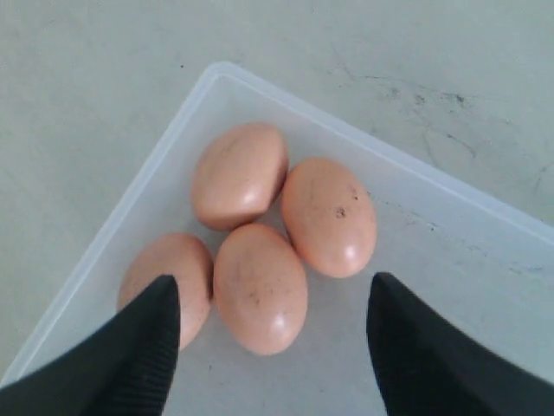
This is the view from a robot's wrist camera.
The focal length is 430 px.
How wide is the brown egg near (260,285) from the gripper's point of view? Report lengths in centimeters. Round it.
4
